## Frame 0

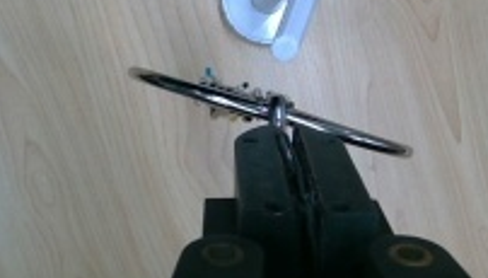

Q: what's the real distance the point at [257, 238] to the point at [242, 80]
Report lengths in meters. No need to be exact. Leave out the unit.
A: 0.27
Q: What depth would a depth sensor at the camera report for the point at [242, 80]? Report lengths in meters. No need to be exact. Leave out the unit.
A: 0.34
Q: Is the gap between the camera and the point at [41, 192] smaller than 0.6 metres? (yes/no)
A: yes
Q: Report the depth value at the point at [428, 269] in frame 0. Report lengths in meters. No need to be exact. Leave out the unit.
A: 0.07
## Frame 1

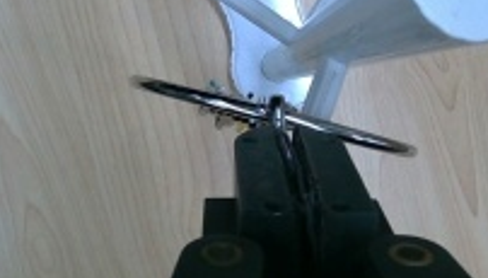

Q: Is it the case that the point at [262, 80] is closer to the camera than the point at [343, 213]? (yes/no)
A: no
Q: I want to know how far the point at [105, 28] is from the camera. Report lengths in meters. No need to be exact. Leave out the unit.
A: 0.32
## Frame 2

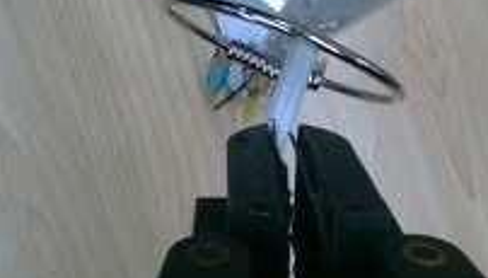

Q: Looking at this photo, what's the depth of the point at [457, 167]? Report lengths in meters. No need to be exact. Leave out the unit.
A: 0.35
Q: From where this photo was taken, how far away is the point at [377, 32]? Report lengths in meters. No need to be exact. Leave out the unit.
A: 0.34
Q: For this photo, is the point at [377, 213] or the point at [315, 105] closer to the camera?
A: point at [377, 213]
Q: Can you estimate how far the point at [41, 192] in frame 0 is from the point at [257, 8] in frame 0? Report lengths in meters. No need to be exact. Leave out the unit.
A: 0.18
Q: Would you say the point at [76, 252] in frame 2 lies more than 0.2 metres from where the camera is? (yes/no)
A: yes
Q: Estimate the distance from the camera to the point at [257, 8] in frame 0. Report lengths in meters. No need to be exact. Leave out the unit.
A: 0.33
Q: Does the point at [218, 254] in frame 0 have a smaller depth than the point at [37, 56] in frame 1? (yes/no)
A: yes
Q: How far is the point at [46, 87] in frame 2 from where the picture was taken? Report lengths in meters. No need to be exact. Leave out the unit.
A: 0.33
